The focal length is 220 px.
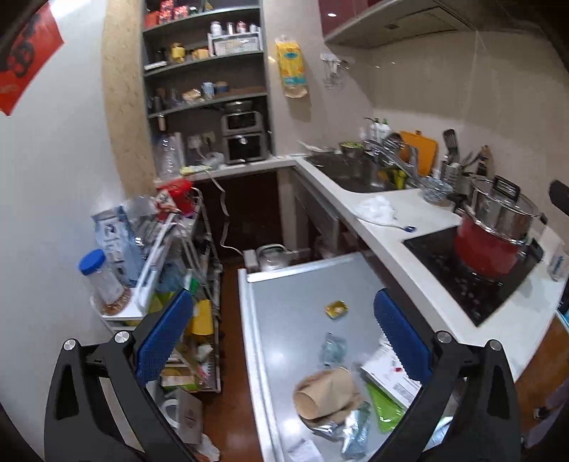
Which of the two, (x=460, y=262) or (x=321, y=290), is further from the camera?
(x=321, y=290)

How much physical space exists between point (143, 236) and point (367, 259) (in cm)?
75.7

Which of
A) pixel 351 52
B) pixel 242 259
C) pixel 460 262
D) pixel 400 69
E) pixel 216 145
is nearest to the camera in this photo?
pixel 460 262

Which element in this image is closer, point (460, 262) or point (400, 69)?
point (460, 262)

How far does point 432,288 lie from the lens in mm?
356

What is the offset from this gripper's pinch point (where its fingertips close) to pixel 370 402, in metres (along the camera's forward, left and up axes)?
(0.157, -0.161, -0.280)

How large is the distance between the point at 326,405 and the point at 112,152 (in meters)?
1.033

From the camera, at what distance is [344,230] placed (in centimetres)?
76.3

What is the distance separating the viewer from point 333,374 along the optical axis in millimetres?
293

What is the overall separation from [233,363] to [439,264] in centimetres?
109.8

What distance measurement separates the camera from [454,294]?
0.325 m

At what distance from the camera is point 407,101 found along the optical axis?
0.940m

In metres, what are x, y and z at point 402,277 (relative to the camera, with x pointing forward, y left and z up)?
(0.423, -0.263, -0.100)

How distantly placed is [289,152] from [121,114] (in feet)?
3.395

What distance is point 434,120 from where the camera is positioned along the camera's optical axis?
31.28 inches

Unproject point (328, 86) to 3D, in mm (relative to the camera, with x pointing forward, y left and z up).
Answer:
(1155, -291, 933)

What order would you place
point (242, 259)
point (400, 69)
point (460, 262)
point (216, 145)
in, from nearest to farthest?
point (460, 262), point (400, 69), point (216, 145), point (242, 259)

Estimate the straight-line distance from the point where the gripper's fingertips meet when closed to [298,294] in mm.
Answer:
440

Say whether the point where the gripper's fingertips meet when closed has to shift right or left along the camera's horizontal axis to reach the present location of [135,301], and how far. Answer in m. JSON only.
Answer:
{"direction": "left", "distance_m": 0.371}

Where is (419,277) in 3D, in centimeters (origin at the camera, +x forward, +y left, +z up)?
(38.7, -28.7, -9.5)

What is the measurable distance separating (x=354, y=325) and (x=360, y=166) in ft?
3.489

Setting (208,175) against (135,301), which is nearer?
(135,301)

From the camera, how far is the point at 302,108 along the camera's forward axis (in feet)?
3.978

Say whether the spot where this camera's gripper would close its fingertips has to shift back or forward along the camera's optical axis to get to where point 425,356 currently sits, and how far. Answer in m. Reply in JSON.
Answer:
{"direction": "back", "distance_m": 0.072}

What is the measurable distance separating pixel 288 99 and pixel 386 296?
136.5 cm

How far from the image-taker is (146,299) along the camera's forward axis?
1.677ft

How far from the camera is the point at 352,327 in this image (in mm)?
443
